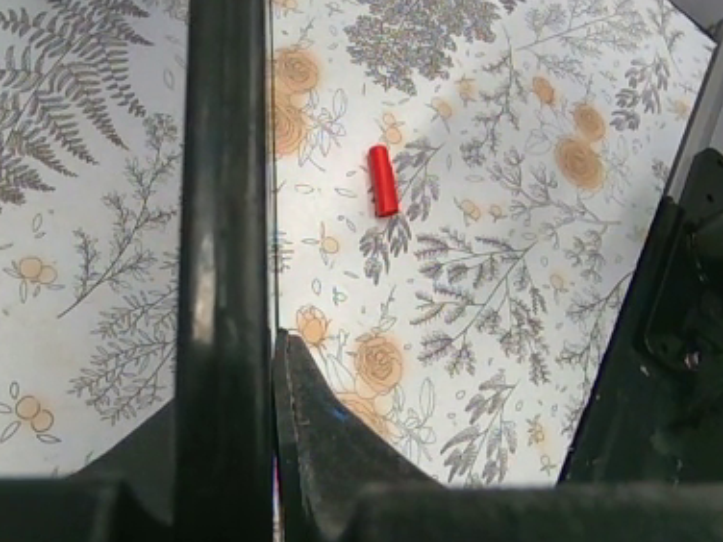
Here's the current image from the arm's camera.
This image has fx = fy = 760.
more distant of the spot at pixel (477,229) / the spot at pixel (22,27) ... spot at pixel (477,229)
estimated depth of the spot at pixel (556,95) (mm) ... 528
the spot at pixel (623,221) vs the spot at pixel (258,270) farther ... spot at pixel (623,221)
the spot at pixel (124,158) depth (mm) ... 352
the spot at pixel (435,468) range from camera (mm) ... 372
